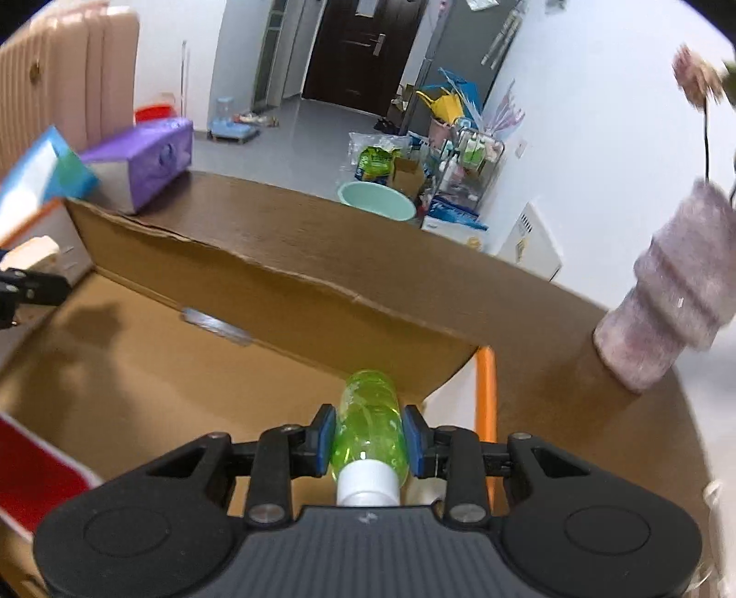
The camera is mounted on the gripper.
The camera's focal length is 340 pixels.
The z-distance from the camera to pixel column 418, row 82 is 208.5cm.
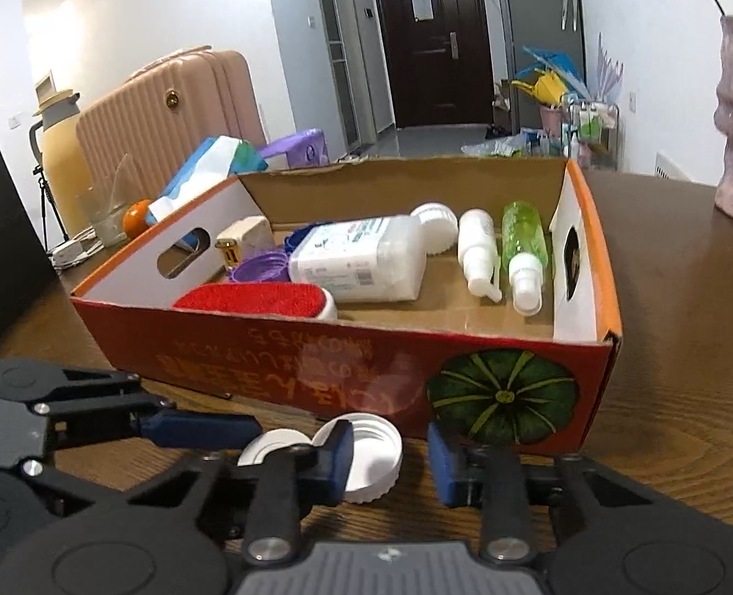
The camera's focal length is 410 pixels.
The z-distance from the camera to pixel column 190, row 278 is 33.3cm.
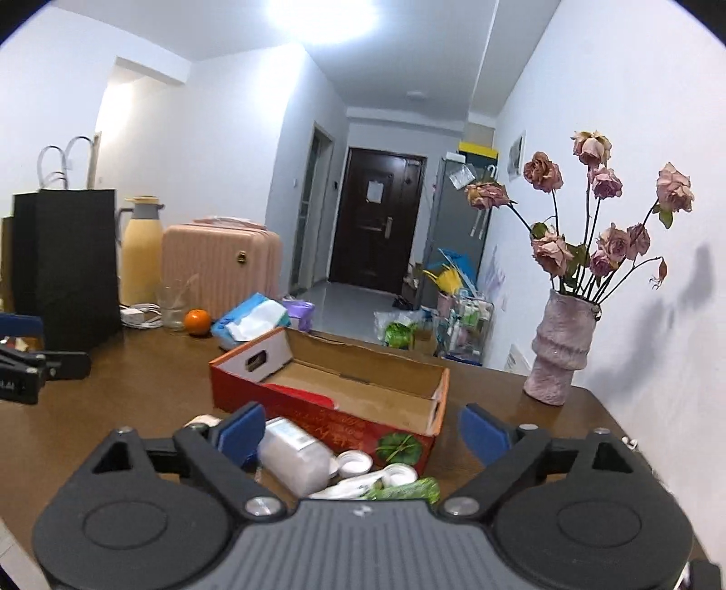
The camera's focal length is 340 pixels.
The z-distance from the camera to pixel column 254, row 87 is 249.2cm.
